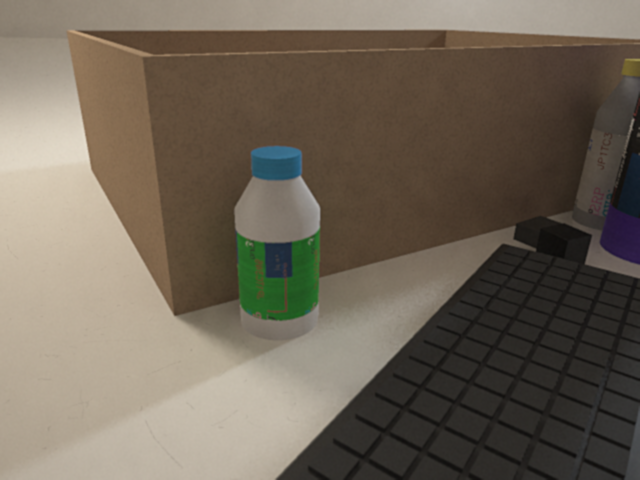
Input: Along the viewing direction, how far away is the bottle at (278, 247)?
A: 534 millimetres
B: 297 millimetres
C: 166 millimetres
Output: B: 297 millimetres
Input: What's the range from the camera to the block at (564, 242)?
A: 410 millimetres
B: 643 millimetres
Output: A: 410 millimetres
Input: Which is closer to the camera if you compare the spot at (593, 173) and the spot at (65, 89)?
A: the spot at (593, 173)
B: the spot at (65, 89)
Output: A: the spot at (593, 173)
Input: Nearer to camera: the spot at (223, 166), or the spot at (390, 423)?
A: the spot at (223, 166)
B: the spot at (390, 423)
Output: B: the spot at (390, 423)
Input: What's farther from the viewpoint: the spot at (437, 362) or the spot at (9, 249)?
A: the spot at (9, 249)
B: the spot at (437, 362)
Output: A: the spot at (9, 249)
Input: Tell me the distance from the camera to the spot at (98, 357).
A: 151 millimetres
B: 306 millimetres
Output: B: 306 millimetres
